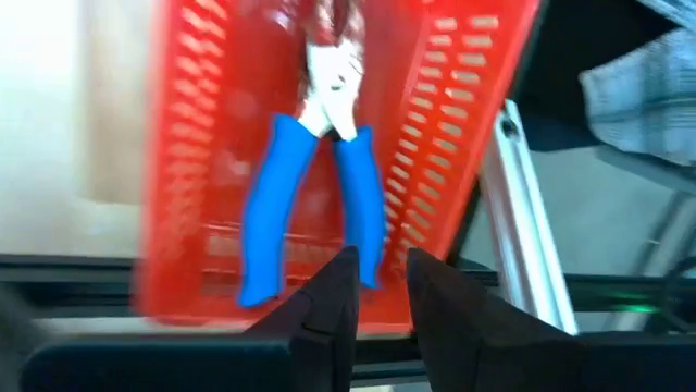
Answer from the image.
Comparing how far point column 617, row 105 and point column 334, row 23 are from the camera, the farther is point column 617, row 105.
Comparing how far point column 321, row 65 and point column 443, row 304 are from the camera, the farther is point column 321, row 65.
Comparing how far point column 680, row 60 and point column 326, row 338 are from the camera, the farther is point column 680, row 60.
